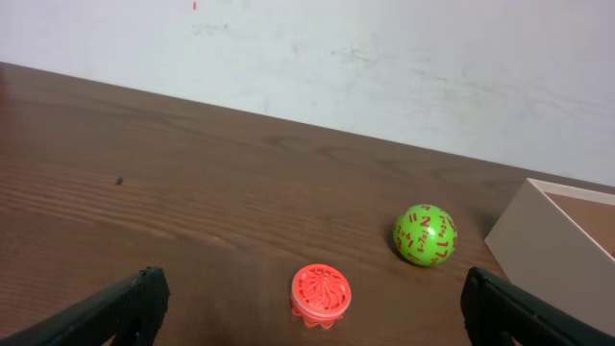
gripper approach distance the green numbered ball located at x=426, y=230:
18.8 centimeters
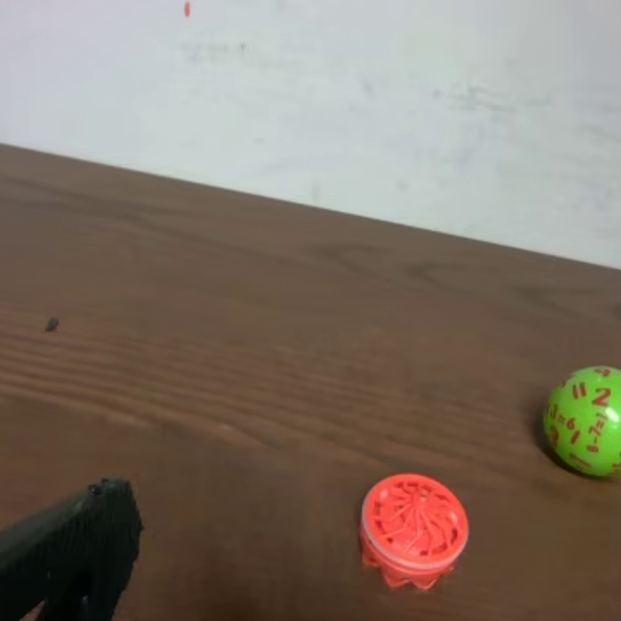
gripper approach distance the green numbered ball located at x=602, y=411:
18.9 centimeters
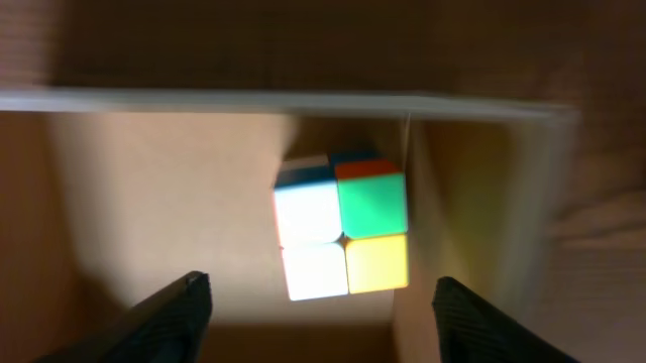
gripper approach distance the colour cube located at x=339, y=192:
4.1 centimeters
